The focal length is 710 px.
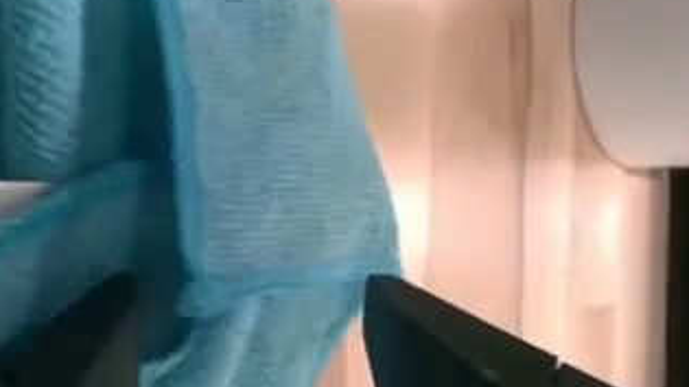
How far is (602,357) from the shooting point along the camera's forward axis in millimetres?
309

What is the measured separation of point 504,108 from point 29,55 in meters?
0.182

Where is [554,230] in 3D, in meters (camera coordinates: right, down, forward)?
(0.074, 0.013, 0.278)

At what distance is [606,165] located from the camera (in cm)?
31.2

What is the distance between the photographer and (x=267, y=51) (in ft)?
0.407

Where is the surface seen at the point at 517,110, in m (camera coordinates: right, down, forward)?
(0.057, -0.029, 0.258)

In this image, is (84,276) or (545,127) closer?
(84,276)

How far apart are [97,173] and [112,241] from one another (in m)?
0.011

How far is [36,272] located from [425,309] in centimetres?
5.3

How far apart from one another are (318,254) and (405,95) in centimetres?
9.3

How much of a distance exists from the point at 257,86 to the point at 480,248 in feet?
0.451

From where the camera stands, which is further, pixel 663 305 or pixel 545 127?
pixel 663 305

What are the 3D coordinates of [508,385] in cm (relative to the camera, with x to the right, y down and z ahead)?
(1.5, 1.9, 7.3)

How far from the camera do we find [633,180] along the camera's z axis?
0.330m

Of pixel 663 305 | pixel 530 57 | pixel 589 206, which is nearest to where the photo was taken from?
pixel 530 57

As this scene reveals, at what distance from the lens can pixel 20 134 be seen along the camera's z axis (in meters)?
0.098

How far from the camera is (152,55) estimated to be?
111mm

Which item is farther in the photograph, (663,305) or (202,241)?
(663,305)

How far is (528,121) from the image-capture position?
0.263m

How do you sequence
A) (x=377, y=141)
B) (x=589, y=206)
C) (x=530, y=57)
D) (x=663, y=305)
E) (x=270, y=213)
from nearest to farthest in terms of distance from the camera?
(x=270, y=213) → (x=377, y=141) → (x=530, y=57) → (x=589, y=206) → (x=663, y=305)

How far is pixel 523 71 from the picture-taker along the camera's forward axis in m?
0.261

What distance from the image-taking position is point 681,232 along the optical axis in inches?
14.17

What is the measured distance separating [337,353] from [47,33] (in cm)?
12.0
